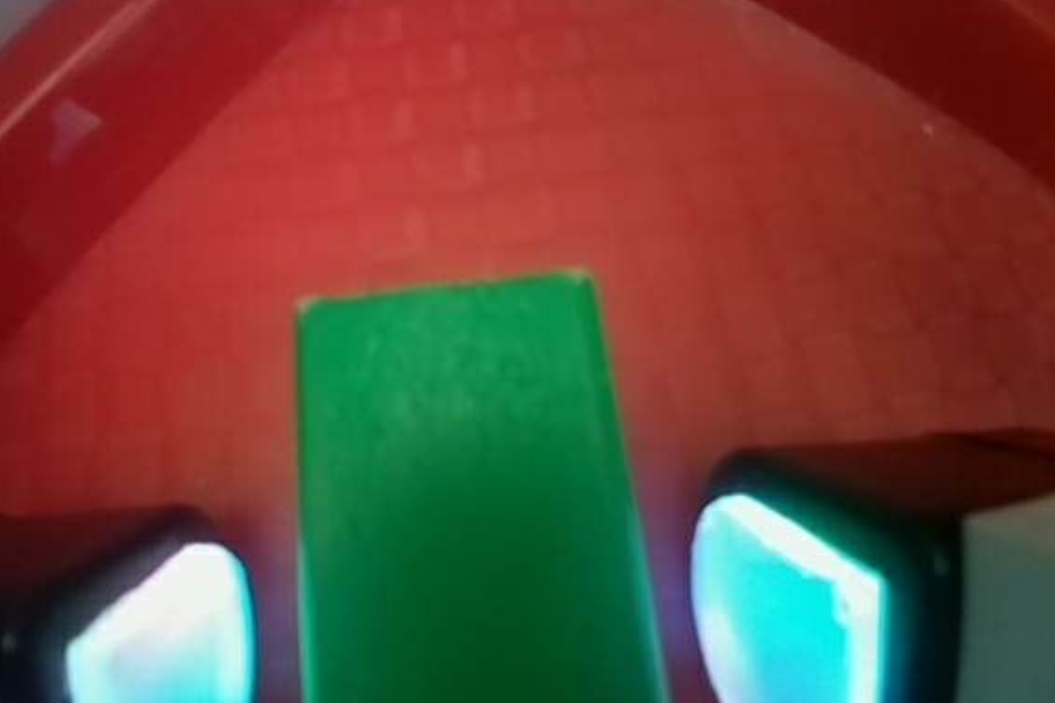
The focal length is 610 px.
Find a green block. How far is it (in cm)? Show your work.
Location: (474, 579)
Edge pixels: (300, 519), (632, 500)
Size in pixels = sqrt((632 - 300)**2 + (519 - 500)**2) = 333 px
Actual size ~ 2.9 cm
Distance from the camera = focal length * actual size / size in pixels = 610 * 2.9 / 333 = 5.3 cm
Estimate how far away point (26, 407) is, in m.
0.076
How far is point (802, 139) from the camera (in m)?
0.084
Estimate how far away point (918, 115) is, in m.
0.085
